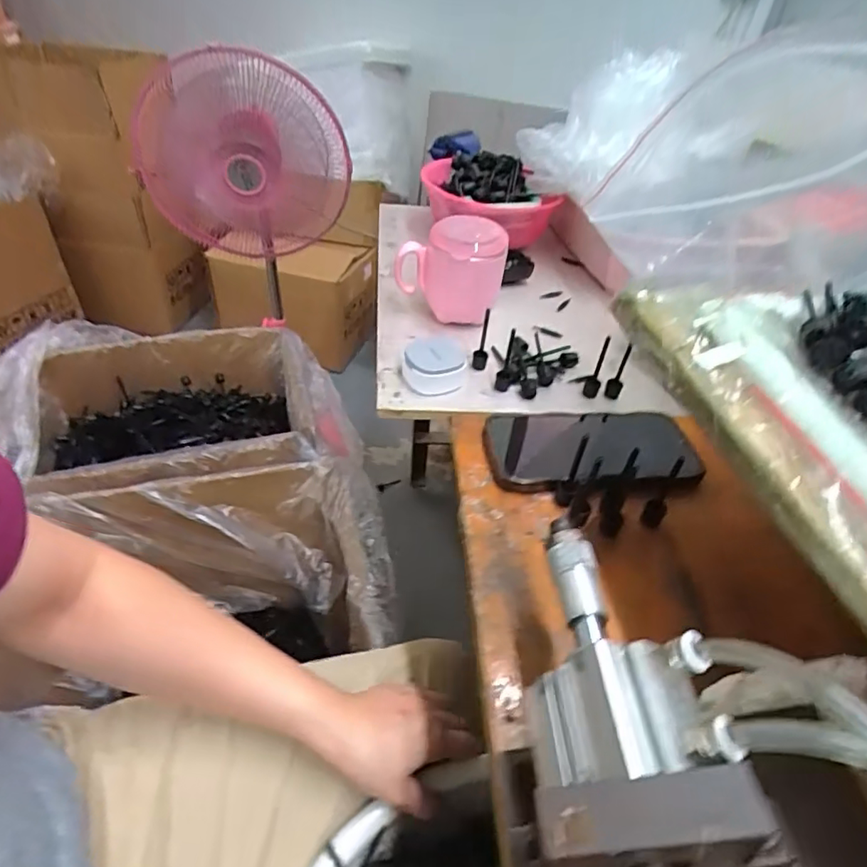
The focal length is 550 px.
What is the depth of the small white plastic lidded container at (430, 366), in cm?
50.8
